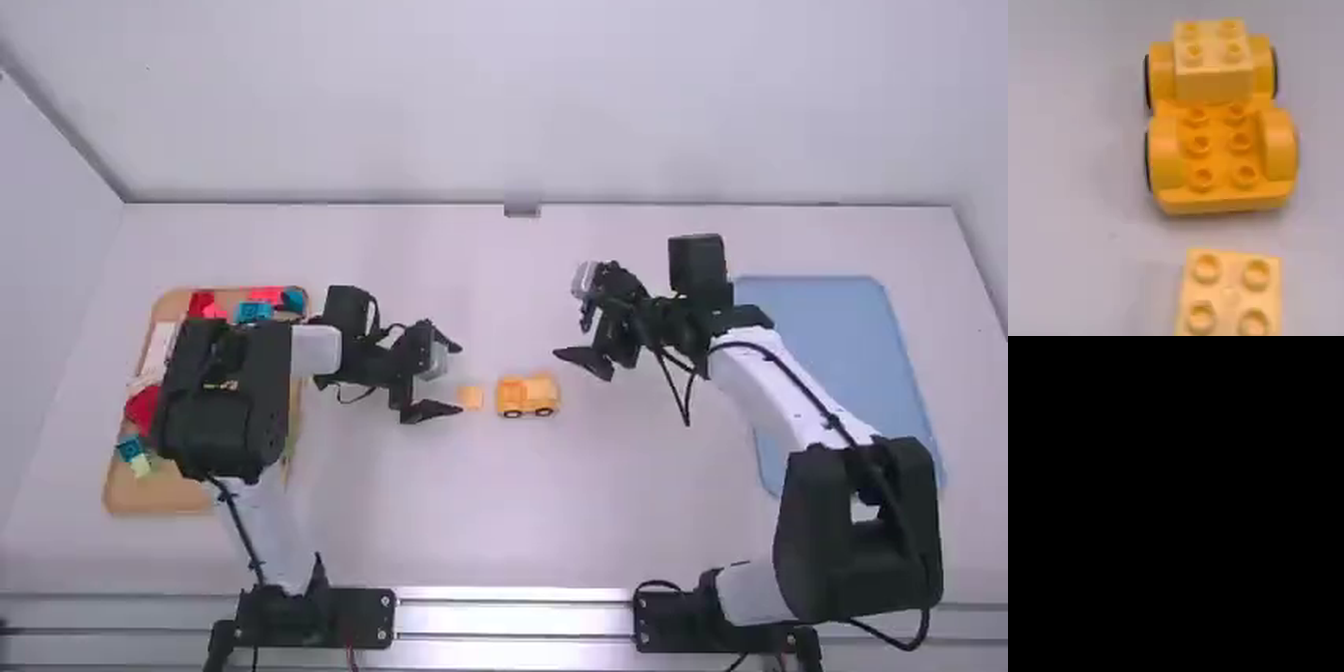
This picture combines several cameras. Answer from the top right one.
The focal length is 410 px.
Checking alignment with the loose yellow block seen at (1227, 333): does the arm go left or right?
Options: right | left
right
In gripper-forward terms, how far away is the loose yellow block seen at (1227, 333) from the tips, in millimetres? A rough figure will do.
19 mm
